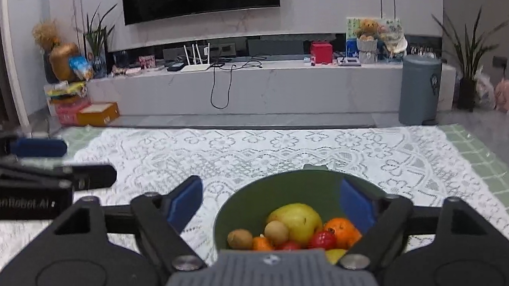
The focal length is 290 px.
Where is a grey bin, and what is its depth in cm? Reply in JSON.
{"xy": [419, 89], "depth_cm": 149.0}
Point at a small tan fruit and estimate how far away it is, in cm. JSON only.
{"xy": [276, 231], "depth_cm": 29.1}
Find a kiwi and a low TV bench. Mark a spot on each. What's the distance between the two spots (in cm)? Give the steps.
Kiwi: at (240, 239), depth ≈ 28.2 cm
Low TV bench: at (276, 85), depth ≈ 183.6 cm
Offset in the image plane ≈ 31.8 cm
Depth offset = 183.6 - 28.2 = 155.4 cm
Distance = √(offset in the image plane² + depth offset²) = √(31.8² + 155.4²) = 158.6 cm
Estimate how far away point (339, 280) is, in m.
0.049
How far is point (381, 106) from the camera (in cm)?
179.0
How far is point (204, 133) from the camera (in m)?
0.687
